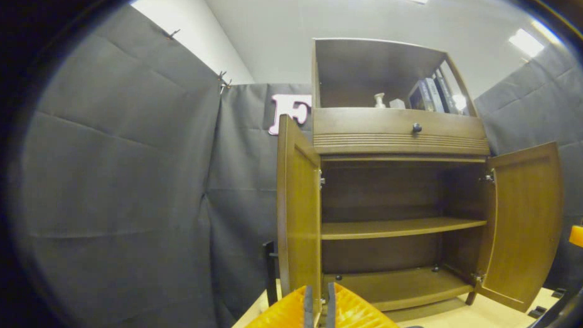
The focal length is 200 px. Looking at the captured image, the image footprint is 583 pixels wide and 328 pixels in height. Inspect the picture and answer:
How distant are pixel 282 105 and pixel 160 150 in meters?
0.888

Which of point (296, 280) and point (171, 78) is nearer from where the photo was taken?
point (296, 280)

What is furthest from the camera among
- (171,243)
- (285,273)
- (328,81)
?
(328,81)

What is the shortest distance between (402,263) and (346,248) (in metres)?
0.296

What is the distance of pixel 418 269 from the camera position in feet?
2.223

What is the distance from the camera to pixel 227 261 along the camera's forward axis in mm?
965

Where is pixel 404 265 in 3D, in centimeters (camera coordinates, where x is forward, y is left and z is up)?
(72.4, -52.5, -53.9)

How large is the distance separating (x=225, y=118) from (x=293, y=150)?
1.126 metres

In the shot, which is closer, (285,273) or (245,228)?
(285,273)

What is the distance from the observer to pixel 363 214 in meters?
0.811

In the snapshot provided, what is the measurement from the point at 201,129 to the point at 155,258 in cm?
83.6

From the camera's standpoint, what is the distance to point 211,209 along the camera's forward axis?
105.0 cm

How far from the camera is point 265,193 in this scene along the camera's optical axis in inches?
45.21

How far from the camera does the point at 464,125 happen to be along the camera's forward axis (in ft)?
1.584

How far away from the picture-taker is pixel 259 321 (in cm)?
8.0

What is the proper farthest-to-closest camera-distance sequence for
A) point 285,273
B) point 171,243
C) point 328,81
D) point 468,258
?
point 328,81 → point 171,243 → point 468,258 → point 285,273

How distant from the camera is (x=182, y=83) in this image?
1016mm

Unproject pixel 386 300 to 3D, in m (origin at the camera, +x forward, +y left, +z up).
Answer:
(0.478, -0.314, -0.529)

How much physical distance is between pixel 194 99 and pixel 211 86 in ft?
0.877

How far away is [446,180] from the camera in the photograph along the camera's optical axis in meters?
0.710

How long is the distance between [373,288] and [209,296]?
2.669 feet

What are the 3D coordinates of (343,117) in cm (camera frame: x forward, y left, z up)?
(57.0, -15.0, 15.9)

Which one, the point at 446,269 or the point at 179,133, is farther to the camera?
the point at 179,133
